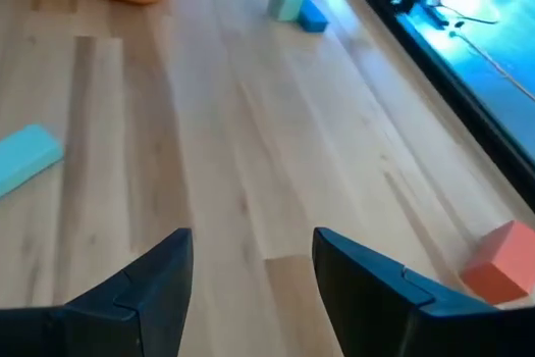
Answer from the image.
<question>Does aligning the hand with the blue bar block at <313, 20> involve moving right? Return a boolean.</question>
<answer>True</answer>
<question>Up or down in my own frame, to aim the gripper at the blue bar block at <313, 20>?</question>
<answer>Up</answer>
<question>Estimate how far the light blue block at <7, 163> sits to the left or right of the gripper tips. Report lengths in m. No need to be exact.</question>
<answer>Left: 0.15 meters</answer>
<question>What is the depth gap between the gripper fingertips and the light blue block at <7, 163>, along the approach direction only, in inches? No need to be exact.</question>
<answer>4 inches</answer>
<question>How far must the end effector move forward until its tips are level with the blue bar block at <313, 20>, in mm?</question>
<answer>358 millimeters</answer>
